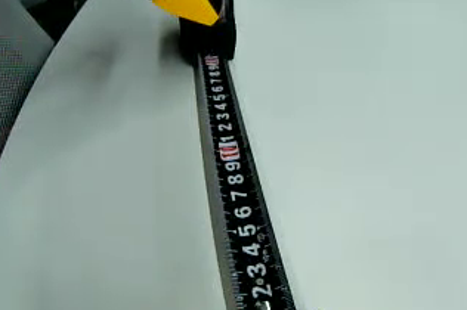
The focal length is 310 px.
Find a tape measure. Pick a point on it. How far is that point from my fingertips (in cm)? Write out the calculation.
Where the fingertips would meet: pixel (284, 305), depth: about 12.5 cm
Tape measure: pixel (249, 256), depth: about 13.3 cm
Ahead = object depth - fingertip depth = 13.3 - 12.5 = 0.8 cm
Right of the fingertips: about -1.6 cm
Down from the fingertips: about -2.1 cm
Distance = sqrt(ahead^2 + right^2 + down^2) = sqrt(0.8^2 + (-1.6)^2 + (-2.1)^2) = 2.8 cm
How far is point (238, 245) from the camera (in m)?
0.137
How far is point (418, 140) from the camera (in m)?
0.200
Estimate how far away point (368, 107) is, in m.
0.219
